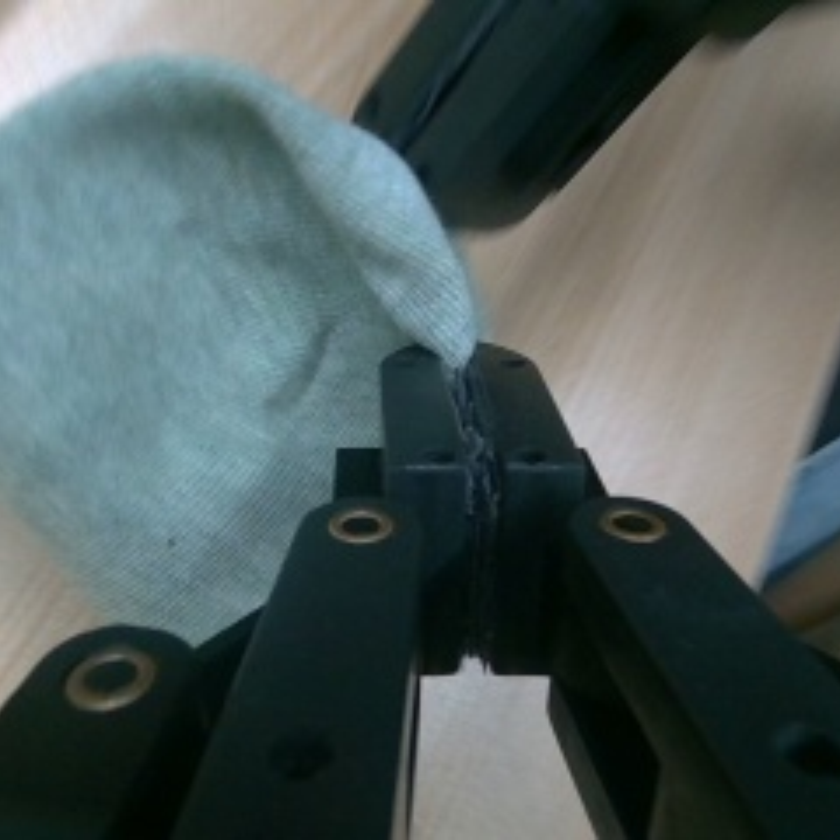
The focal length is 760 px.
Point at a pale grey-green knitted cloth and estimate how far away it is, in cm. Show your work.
Position in the image: (117, 306)
Edges: (1, 488), (320, 112)
Apparent span = sqrt((320 - 1)^2 + (488 - 112)^2) = 493 px
Real span: about 6.0 cm
Depth = focal length * real span / apparent span = 760 * 6.0 / 493 = 9.2 cm
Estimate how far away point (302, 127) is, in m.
0.082
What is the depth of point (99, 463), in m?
0.098
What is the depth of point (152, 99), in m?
0.086
